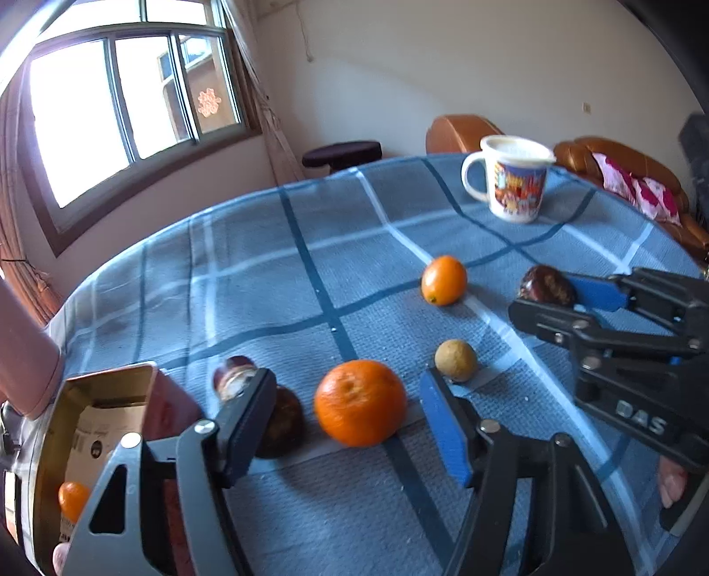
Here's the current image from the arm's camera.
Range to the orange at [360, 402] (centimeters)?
Its depth is about 12.0 cm.
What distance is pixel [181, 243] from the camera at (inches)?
Close to 11.5 in.
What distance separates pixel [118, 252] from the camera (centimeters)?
Around 85.8 cm.
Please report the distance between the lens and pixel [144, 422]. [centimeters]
Approximately 10.6 cm.
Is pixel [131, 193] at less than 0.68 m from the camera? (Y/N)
N.
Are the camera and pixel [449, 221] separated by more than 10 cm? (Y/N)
Y.
